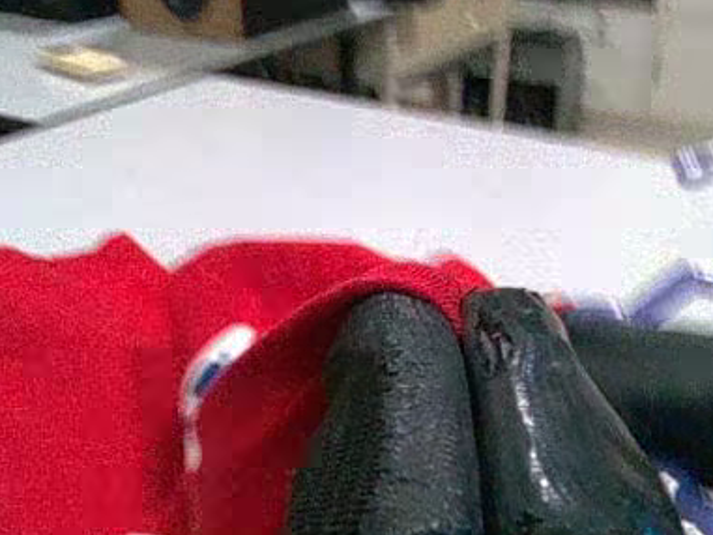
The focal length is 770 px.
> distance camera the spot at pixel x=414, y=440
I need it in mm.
62
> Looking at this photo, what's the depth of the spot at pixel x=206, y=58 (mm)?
881
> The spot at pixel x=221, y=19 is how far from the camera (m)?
0.920
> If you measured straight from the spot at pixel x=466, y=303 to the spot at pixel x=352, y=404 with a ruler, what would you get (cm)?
2.3
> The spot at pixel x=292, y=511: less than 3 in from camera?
yep
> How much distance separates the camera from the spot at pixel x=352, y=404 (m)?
0.068
